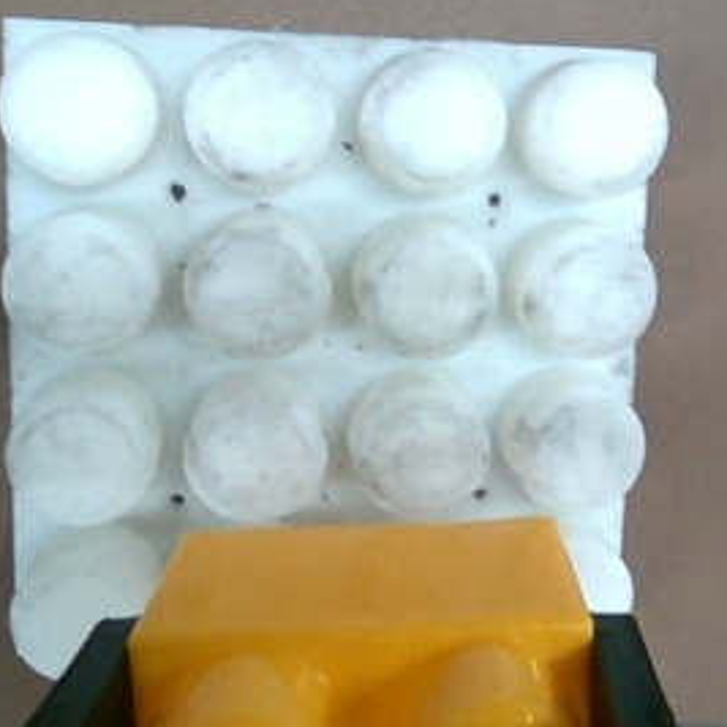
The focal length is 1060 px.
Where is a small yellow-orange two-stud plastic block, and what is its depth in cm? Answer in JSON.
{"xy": [338, 684], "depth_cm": 13.8}
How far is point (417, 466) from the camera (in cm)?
20.3
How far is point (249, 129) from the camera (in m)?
0.188
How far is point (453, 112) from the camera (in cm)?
19.3
